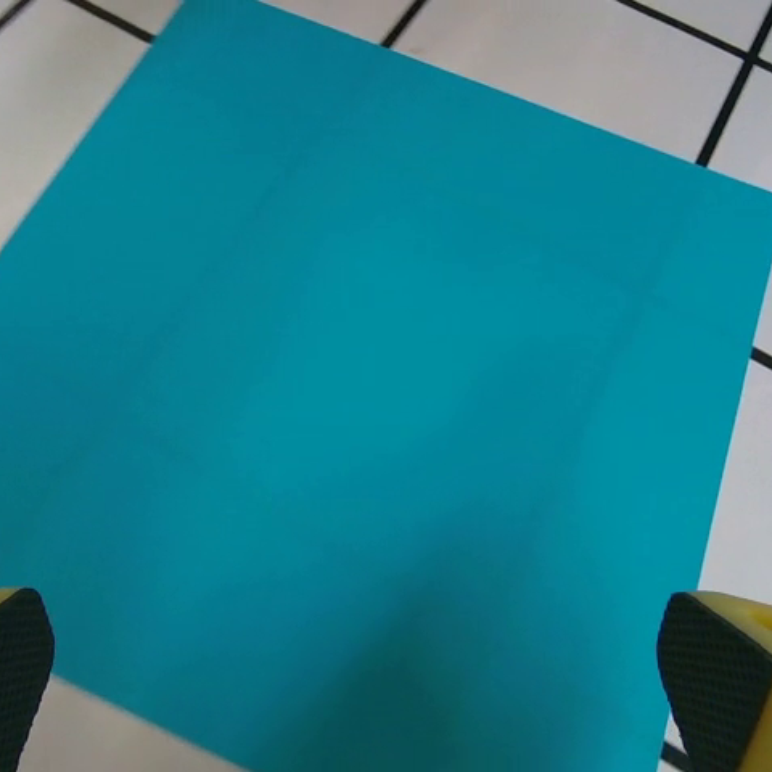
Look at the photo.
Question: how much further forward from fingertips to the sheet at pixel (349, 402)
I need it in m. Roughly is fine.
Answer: approx. 0.07 m

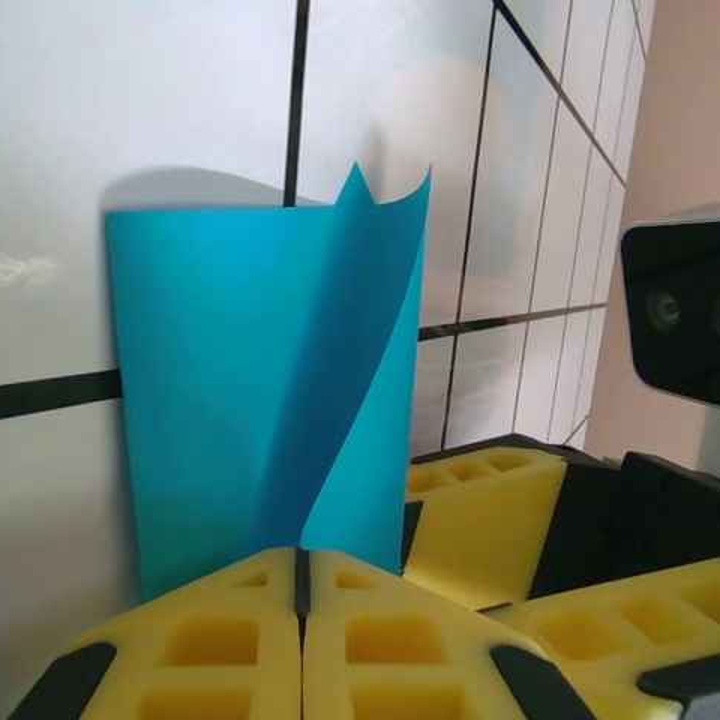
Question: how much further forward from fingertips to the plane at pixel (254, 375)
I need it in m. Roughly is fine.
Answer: approx. 0.01 m

